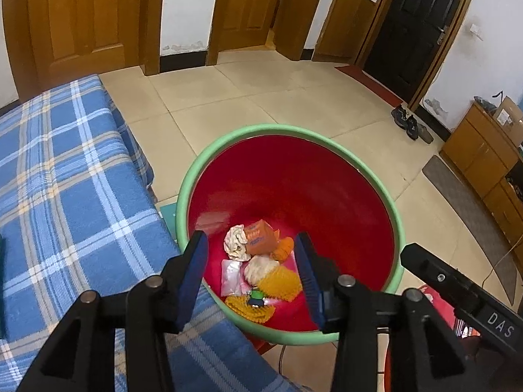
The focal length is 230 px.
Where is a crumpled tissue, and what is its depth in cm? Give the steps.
Location: (236, 237)
Edge pixels: (232, 226), (238, 262)
Span in the image = √((238 - 232)² + (262 - 226)²) = 36 px
True span ≈ 6.6 cm
Distance from the camera = focal length × true span / span in the image = 230 × 6.6 / 36 = 42.2 cm
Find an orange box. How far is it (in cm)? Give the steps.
Location: (259, 237)
Edge pixels: (260, 219), (264, 255)
Span in the image = √((264 - 260)² + (255 - 219)²) = 36 px
True span ≈ 6.6 cm
Distance from the camera = focal length × true span / span in the image = 230 × 6.6 / 36 = 42.2 cm
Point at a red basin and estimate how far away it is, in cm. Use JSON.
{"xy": [307, 191], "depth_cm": 35.6}
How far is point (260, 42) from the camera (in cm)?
205.5
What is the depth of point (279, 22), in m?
1.973
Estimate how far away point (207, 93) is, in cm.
131.6
